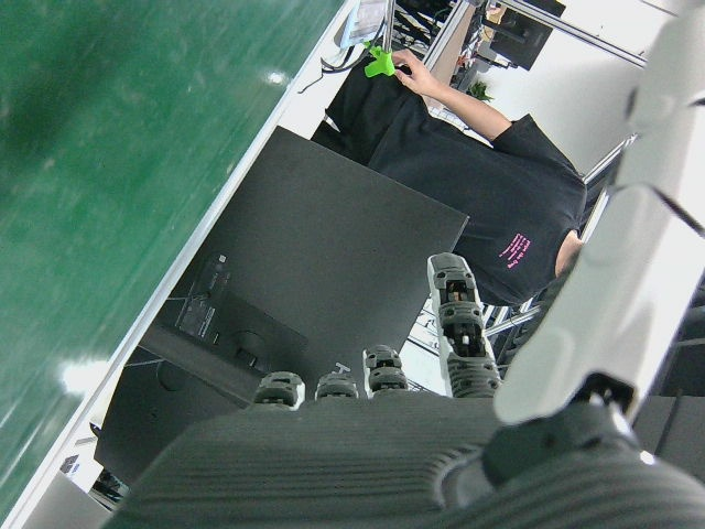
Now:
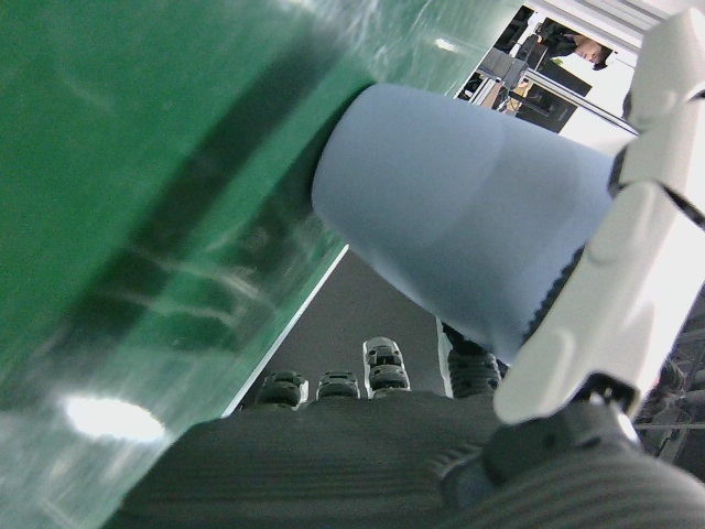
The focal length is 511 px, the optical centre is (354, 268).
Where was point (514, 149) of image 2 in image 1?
out of view
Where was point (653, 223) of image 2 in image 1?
moved
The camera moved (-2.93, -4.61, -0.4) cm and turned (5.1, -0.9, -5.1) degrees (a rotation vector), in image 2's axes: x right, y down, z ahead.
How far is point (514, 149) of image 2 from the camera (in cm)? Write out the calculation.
In image 1: out of view, so can't triangulate
Depth by eye ≈ 12.9 cm
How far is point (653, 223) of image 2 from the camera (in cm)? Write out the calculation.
In image 1: it moved, so can't triangulate
Depth by eye ≈ 7.5 cm
